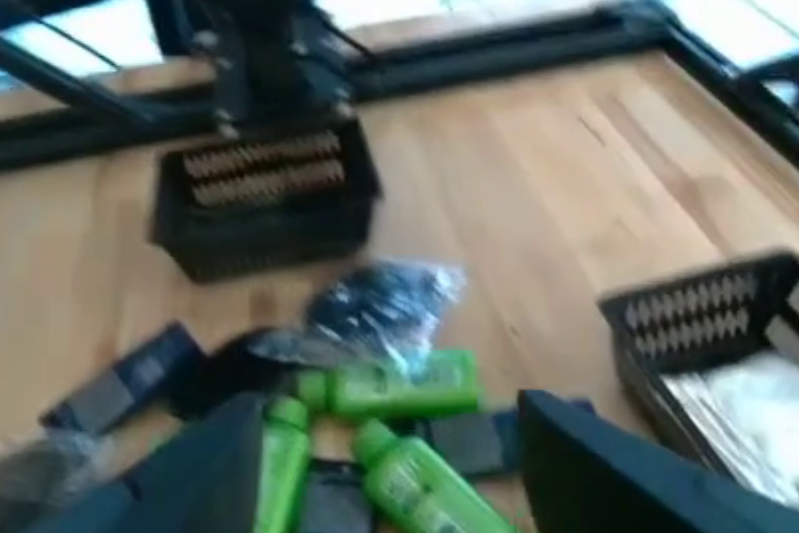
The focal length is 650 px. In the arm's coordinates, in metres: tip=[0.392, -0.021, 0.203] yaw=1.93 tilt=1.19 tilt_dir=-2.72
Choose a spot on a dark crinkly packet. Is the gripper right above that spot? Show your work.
Dark crinkly packet: pixel (382, 303)
Where the gripper would land: below the picture
Gap right in the picture ≈ -0.012 m
Gap up in the picture ≈ 0.227 m
Picture right, in the arm's axes = (cos(yaw), sin(yaw)) = (cos(1.93), sin(1.93)) = (-0.352, 0.936)
Picture up, in the arm's axes = (-sin(yaw), cos(yaw)) = (-0.936, -0.352)
Move = gap right × picture right + gap up × picture up = -0.012 × (-0.352, 0.936) + 0.227 × (-0.936, -0.352) = (-0.208, -0.091) m
New position = tip + move = (0.392, -0.021) + (-0.208, -0.091) = (0.184, -0.112) m
Length of the move = √((-0.208)² + (-0.091)²) = 0.227 m
Lined up (within 0.02 m)? 0.227 ≥ 0.02, so no
